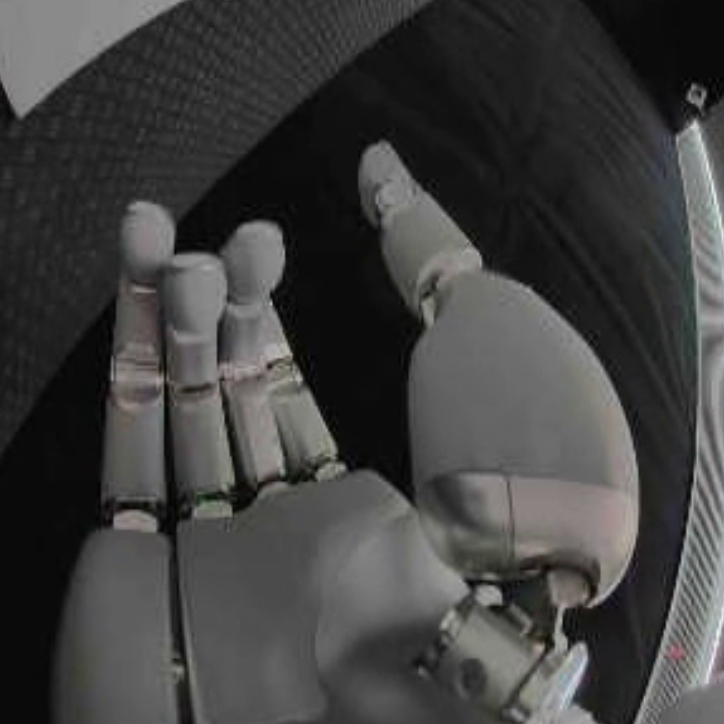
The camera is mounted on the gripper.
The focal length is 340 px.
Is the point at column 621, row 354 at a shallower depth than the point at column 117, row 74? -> No.
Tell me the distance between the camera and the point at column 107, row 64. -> 0.081 m.
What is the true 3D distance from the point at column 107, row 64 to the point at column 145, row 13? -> 0.021 m.
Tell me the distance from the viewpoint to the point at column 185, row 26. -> 0.101 m.
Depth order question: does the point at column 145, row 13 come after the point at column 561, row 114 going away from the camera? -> No.
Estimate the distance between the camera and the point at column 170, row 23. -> 0.093 m.
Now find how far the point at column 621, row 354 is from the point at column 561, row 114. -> 0.722 m.
